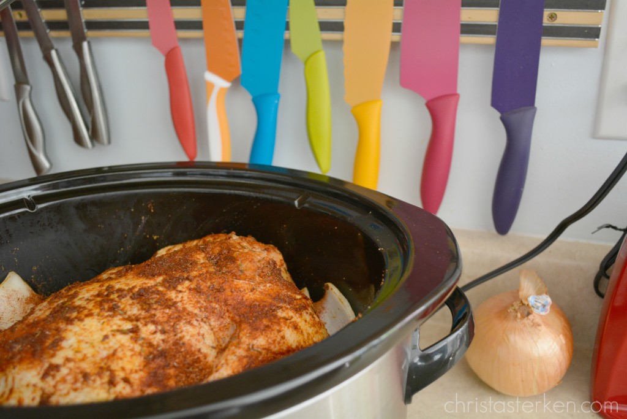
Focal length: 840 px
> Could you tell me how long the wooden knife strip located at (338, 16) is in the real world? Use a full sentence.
The estimate for the length of the wooden knife strip located at (338, 16) is 57.7 centimeters.
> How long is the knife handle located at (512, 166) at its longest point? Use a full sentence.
End to end, the knife handle located at (512, 166) spans about 11.7 centimeters.
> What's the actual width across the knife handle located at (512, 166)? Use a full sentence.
The knife handle located at (512, 166) measures 2.4 centimeters across.
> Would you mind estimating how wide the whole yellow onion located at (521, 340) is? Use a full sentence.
In reality, the whole yellow onion located at (521, 340) is 8.6 centimeters wide.
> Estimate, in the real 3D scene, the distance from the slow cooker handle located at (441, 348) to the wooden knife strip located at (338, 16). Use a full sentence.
The wooden knife strip located at (338, 16) lies at a distance from the slow cooker handle located at (441, 348) of about 36.6 centimeters.
